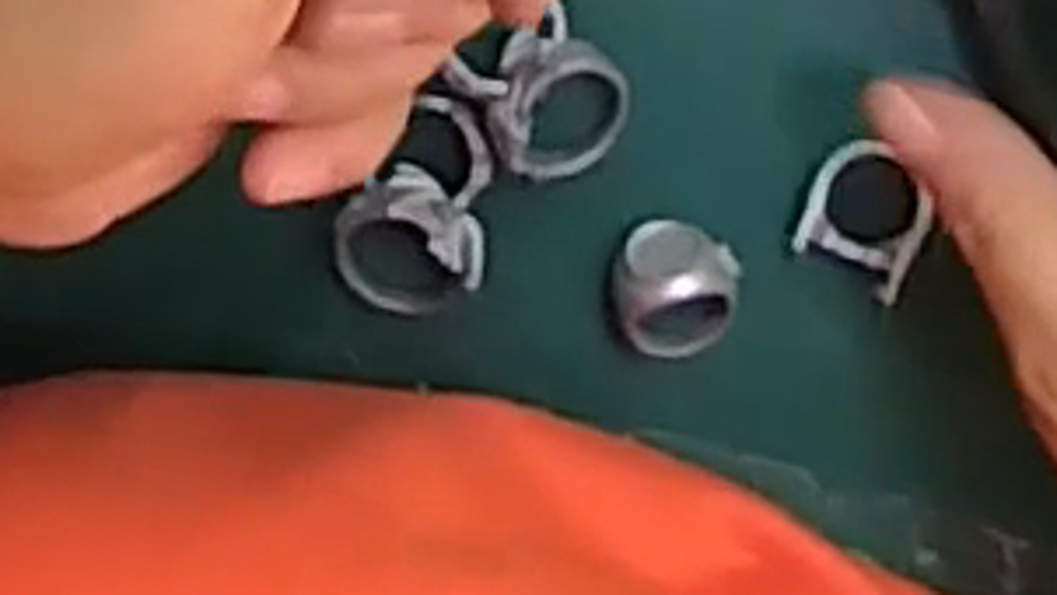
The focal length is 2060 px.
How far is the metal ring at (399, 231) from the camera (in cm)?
36.3
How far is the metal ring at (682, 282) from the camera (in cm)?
37.0
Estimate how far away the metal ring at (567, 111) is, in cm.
36.0
